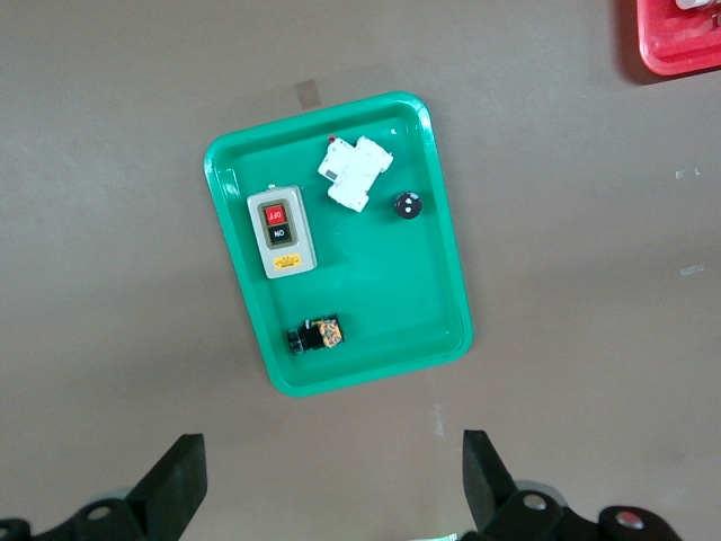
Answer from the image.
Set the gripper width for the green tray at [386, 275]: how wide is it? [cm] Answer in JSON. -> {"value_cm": 26.2}
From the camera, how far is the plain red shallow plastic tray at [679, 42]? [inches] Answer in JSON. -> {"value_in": 19.7}
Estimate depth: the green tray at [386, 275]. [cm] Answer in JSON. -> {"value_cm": 55.7}
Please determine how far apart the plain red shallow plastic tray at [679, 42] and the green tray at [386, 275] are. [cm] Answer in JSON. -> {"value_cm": 43.3}
